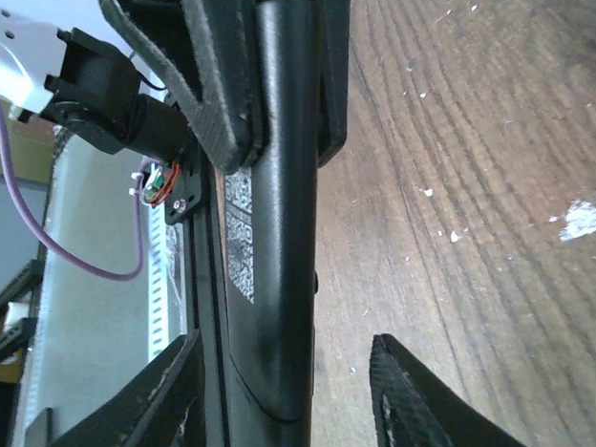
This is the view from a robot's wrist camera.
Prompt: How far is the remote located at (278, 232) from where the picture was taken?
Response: 3.0 inches

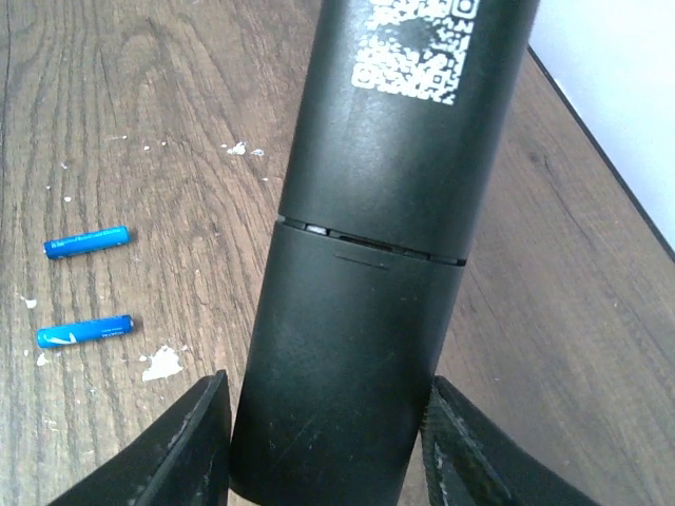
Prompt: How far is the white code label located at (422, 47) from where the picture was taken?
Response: 2.9 inches

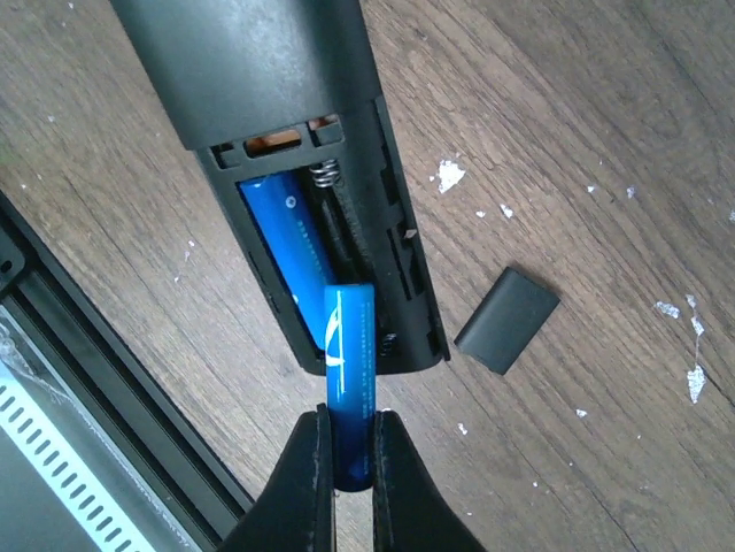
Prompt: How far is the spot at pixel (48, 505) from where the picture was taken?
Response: 13.9 inches

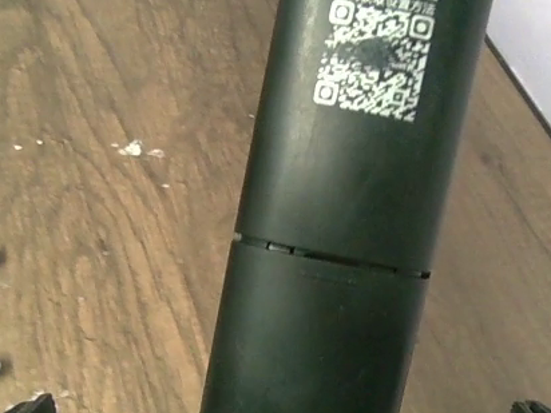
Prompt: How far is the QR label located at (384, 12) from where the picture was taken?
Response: 3.9 inches

